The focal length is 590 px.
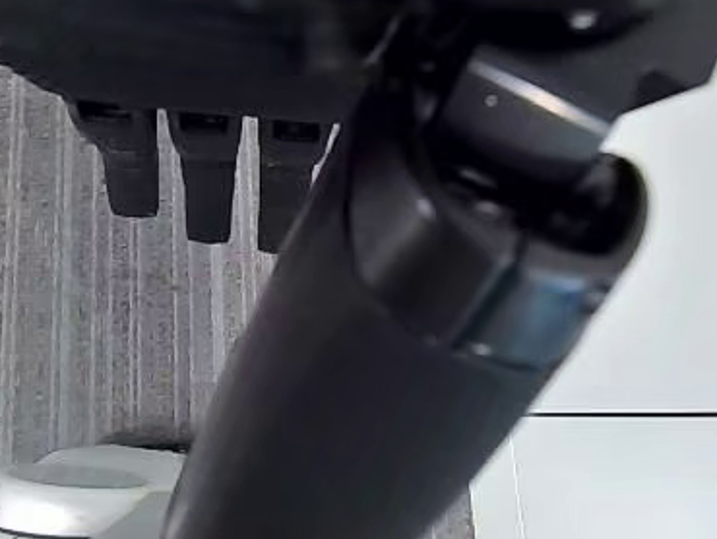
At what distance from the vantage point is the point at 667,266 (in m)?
0.422

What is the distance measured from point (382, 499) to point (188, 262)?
0.562m

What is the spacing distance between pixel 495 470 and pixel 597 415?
7.73 inches

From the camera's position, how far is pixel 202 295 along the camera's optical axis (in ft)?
1.957

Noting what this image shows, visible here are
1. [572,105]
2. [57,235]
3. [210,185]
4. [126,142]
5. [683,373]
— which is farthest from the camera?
[57,235]

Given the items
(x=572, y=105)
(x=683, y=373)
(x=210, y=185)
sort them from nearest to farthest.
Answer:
(x=572, y=105) < (x=210, y=185) < (x=683, y=373)

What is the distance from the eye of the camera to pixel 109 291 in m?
0.564

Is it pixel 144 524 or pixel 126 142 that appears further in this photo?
pixel 144 524

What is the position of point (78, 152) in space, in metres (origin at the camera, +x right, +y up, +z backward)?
(-0.287, 0.120, -0.574)

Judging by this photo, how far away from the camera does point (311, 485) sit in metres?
0.066

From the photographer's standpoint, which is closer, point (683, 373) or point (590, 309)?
point (590, 309)

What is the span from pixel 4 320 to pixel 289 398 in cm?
57.1

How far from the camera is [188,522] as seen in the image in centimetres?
7.7

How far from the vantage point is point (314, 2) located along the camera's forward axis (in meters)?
0.052

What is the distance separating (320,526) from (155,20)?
0.057 metres

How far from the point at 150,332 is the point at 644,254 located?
440mm

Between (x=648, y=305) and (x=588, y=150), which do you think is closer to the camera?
(x=588, y=150)

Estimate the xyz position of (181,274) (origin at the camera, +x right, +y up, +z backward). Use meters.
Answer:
(-0.184, -0.005, -0.592)

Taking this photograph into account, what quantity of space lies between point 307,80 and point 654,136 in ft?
1.387

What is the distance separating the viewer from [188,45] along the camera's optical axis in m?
0.058

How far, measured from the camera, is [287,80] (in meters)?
0.064

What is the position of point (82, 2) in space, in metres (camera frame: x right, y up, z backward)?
(-0.025, 0.024, -0.051)

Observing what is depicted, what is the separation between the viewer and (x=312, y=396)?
0.198 feet
